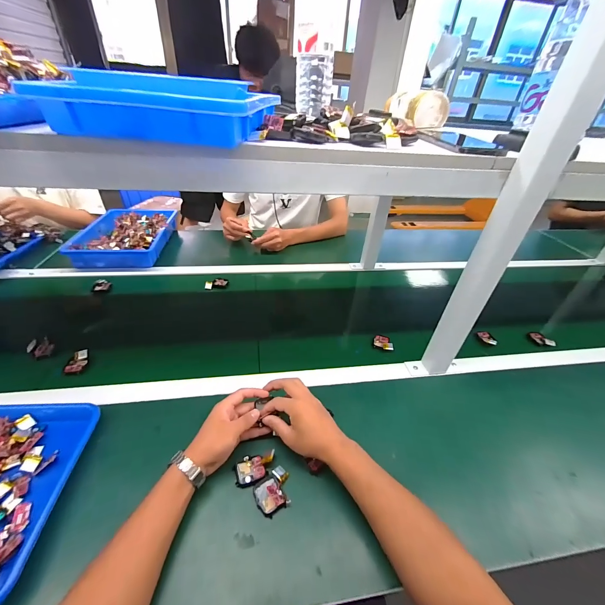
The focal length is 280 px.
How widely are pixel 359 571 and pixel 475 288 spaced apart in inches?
17.21

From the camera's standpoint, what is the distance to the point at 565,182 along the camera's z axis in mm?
1339

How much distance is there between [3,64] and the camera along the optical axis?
0.308 m

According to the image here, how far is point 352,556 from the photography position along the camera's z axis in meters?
0.358

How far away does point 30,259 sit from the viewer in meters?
0.834

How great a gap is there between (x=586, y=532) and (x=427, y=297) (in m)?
0.578

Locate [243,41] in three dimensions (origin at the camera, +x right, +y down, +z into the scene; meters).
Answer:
(-0.276, -1.216, 1.322)

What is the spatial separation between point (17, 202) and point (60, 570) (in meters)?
0.941

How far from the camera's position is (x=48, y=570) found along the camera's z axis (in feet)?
1.146

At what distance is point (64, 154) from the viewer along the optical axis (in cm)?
30.9

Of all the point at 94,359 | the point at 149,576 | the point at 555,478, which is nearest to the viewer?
the point at 149,576

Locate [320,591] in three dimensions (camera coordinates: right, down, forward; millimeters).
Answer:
(21, 344, 338)

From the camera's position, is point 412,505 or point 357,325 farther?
point 357,325

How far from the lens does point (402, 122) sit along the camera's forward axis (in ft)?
1.849

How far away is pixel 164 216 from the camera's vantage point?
41.43 inches

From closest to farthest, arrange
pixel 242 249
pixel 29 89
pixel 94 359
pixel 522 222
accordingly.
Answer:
pixel 29 89, pixel 522 222, pixel 94 359, pixel 242 249

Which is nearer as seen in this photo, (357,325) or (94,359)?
(94,359)

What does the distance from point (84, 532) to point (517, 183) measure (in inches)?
29.85

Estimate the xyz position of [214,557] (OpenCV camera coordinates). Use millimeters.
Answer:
(-109, 316, 352)

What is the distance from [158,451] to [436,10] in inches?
39.32

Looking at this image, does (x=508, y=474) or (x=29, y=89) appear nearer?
(x=29, y=89)

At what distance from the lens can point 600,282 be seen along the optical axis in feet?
3.207

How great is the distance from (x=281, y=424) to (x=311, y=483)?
0.096 m
